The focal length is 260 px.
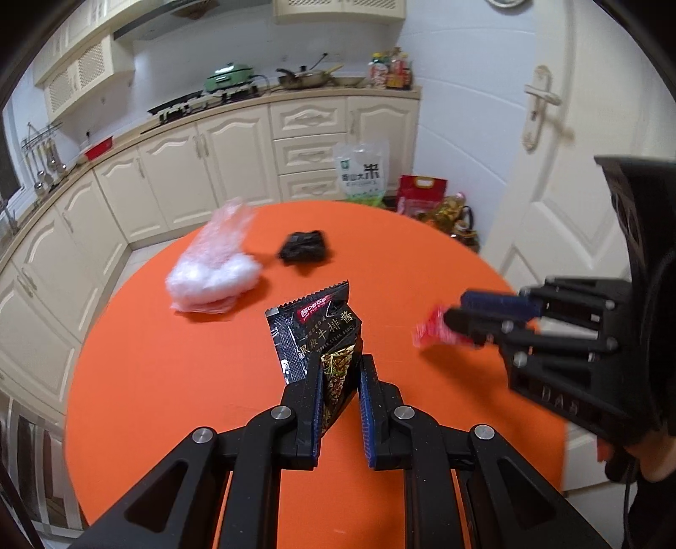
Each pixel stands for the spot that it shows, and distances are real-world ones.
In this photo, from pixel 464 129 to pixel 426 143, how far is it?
37.4 cm

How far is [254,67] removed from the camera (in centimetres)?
134.5

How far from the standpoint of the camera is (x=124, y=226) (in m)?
1.487

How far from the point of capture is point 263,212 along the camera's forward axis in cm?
41.1

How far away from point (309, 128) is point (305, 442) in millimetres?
1542

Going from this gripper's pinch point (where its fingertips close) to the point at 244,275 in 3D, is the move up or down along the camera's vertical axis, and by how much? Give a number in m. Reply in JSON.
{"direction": "up", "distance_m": 0.051}

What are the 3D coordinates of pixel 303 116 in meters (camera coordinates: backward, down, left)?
(-1.235, -0.943, 0.184)

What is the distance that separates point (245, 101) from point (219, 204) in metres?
0.680

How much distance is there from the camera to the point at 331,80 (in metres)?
1.329

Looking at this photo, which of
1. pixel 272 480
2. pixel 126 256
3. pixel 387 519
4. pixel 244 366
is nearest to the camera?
pixel 272 480

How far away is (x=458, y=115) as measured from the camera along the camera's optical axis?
92.1 cm

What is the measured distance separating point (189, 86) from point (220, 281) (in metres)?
2.032

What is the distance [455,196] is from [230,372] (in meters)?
1.146

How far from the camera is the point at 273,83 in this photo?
53.40 inches

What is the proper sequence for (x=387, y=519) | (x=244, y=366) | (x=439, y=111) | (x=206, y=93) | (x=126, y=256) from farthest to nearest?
(x=126, y=256) > (x=206, y=93) > (x=439, y=111) > (x=244, y=366) > (x=387, y=519)

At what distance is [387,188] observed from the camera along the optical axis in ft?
5.174

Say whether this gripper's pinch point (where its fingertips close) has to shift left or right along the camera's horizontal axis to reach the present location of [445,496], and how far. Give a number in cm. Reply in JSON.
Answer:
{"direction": "right", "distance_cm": 2.3}

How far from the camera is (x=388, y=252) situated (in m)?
0.333

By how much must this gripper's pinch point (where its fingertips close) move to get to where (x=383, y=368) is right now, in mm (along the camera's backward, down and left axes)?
(-98, 32, -41)

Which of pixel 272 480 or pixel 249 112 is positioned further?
pixel 249 112

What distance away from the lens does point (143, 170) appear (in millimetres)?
1253

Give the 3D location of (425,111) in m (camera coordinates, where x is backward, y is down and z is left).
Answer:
(-1.168, -0.969, -0.475)

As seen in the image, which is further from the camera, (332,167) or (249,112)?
(332,167)

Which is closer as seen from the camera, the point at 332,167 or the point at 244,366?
the point at 244,366

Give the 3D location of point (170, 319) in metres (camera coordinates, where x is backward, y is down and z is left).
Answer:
(-0.271, 0.032, 0.193)

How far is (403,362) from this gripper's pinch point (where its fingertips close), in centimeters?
12.0

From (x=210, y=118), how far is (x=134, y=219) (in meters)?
0.908
